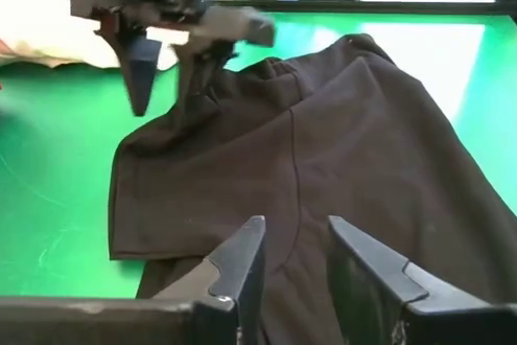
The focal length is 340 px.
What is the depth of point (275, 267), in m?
0.23
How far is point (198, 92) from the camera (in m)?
0.28
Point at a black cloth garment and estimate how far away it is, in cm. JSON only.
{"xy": [314, 137], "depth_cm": 29.7}
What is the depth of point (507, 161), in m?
0.29
